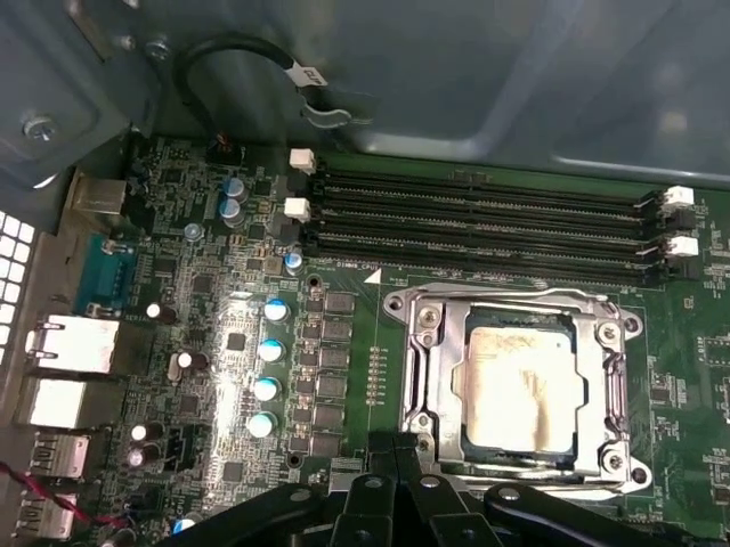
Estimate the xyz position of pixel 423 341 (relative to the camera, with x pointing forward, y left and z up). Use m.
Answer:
(0.170, -0.023, -0.024)

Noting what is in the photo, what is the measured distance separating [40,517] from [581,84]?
21.8 centimetres

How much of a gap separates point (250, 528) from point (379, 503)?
2.9 cm

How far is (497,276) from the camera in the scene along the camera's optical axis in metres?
0.180

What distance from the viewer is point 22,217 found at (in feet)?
0.435

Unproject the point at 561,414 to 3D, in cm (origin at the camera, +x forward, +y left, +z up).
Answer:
(16.2, -7.2, -4.9)

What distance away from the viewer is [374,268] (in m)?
0.179

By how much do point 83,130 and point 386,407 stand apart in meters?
0.131

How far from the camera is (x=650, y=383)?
0.570 ft

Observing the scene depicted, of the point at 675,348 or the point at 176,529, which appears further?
the point at 675,348

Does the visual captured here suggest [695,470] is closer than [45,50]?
No

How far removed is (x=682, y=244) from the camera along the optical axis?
0.167m

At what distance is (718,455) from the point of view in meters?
0.169

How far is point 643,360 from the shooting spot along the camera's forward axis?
0.176 m

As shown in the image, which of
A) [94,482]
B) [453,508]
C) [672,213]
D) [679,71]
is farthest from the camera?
[672,213]

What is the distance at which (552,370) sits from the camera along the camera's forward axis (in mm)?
165

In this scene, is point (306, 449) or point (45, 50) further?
point (306, 449)

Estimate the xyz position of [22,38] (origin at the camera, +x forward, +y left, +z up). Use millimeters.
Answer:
(98, 75, 53)

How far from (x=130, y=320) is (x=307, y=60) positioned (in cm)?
11.4

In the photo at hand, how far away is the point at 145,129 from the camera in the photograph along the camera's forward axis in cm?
14.9

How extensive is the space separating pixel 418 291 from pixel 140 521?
0.124 meters

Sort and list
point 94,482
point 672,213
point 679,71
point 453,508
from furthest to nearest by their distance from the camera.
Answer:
point 672,213 → point 94,482 → point 679,71 → point 453,508

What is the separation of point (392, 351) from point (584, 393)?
0.236 feet
